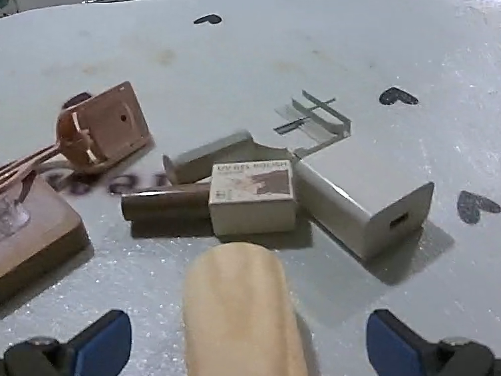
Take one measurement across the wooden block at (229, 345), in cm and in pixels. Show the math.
True size ≈ 3.9 cm
Edge pixels: (185, 349), (301, 340)
Size in the image = √((301 − 185)² + (349 − 340)²) = 116 px
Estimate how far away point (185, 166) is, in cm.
24.5
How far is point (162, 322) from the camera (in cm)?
19.9
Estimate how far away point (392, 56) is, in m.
0.372
